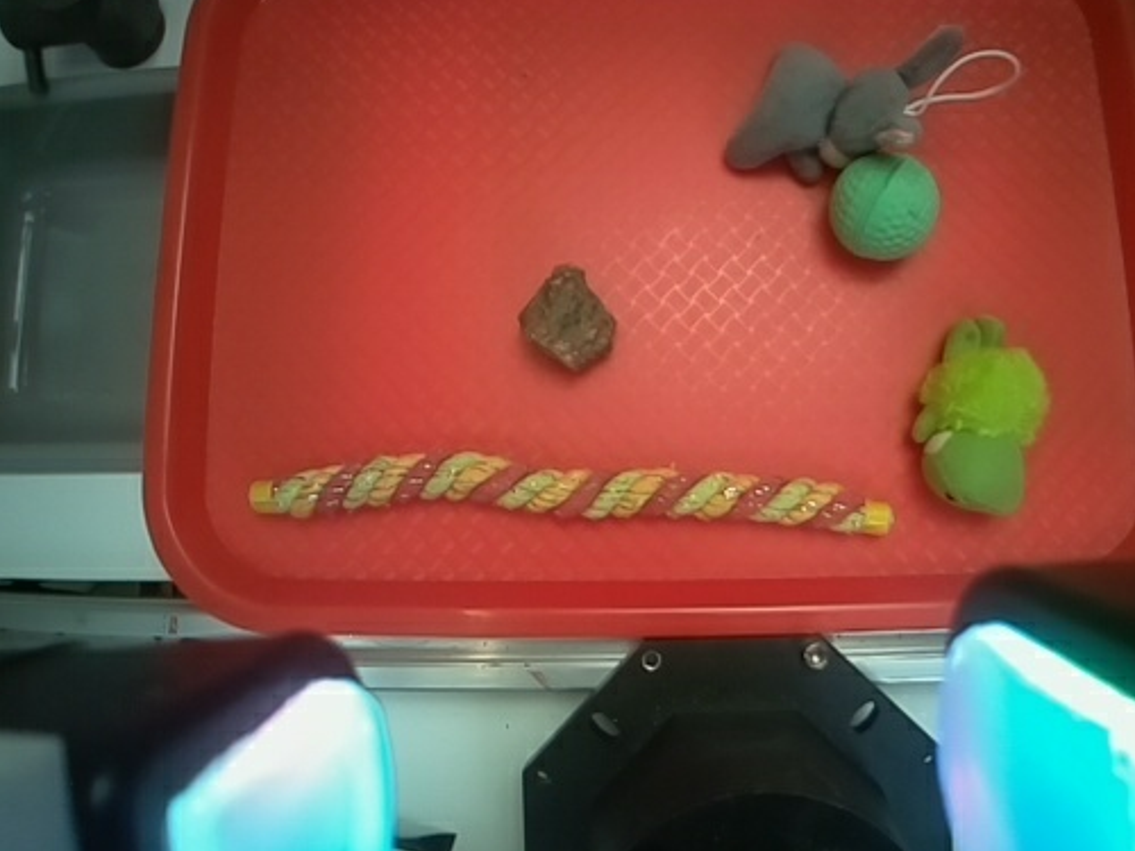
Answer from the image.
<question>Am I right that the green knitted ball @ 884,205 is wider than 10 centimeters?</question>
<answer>no</answer>
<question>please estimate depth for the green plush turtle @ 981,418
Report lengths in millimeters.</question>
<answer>271 millimeters</answer>
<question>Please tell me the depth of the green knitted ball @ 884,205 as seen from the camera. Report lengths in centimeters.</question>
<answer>27.9 centimeters</answer>
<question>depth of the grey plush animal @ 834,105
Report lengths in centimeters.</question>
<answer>29.0 centimeters</answer>
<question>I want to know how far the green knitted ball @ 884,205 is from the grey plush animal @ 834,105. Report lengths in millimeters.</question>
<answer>46 millimeters</answer>
